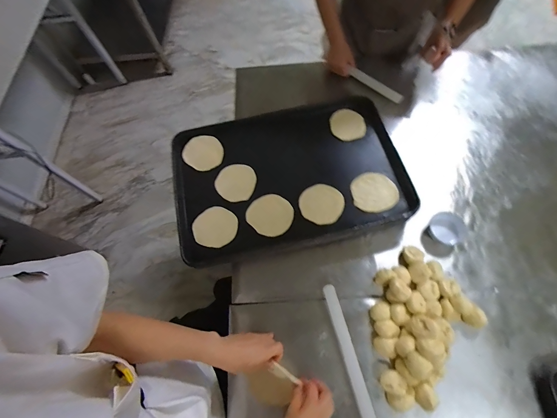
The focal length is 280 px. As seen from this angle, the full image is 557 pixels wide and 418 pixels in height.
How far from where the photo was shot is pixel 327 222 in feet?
2.29

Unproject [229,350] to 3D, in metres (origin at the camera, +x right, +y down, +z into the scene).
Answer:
(-0.092, 0.264, 0.522)

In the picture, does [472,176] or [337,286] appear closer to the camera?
[337,286]

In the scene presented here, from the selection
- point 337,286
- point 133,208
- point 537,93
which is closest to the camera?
point 337,286

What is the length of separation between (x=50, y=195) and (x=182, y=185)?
46.68 inches

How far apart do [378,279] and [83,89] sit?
80.56 inches

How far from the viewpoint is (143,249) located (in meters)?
1.42

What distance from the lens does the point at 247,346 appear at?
1.747 ft

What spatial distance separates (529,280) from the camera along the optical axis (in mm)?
651

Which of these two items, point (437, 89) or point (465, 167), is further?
point (437, 89)

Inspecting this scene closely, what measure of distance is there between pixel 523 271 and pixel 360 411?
492 millimetres

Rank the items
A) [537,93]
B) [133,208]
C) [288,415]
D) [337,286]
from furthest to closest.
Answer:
1. [133,208]
2. [537,93]
3. [337,286]
4. [288,415]

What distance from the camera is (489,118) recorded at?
33.56 inches

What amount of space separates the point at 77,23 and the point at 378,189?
167.4 centimetres

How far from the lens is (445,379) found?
0.61m

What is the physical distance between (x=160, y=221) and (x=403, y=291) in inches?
50.95

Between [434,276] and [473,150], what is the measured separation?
0.43 m

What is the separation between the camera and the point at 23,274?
0.23 meters

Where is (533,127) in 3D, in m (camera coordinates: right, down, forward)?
(0.745, -0.237, 0.820)

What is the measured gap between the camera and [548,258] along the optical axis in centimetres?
66.7

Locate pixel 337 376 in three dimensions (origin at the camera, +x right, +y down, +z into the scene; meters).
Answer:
(0.125, 0.355, 0.594)

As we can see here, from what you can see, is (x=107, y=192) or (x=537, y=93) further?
(x=107, y=192)

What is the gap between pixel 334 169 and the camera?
30.64 inches
